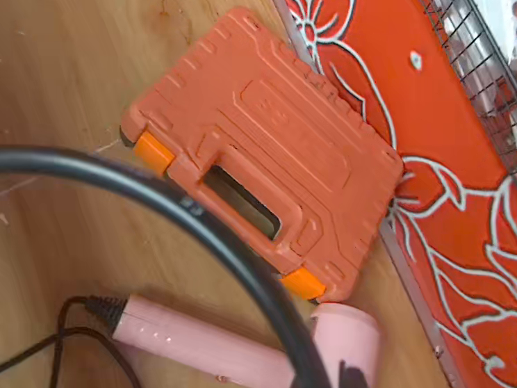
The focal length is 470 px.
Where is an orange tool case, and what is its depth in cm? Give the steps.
Pixel: (243, 124)
Edges: (175, 67), (371, 241)
Span in pixels = √((371 − 175)² + (241 − 67)²) = 262 px
Actual span ≈ 24.8 cm
Distance from the camera = focal length × actual span ÷ span in pixels = 470 × 24.8 ÷ 262 = 44.5 cm
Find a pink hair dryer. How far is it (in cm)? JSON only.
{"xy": [156, 329], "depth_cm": 38.9}
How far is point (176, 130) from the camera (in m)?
0.406
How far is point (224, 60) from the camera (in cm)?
44.4
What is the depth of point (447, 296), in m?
0.614
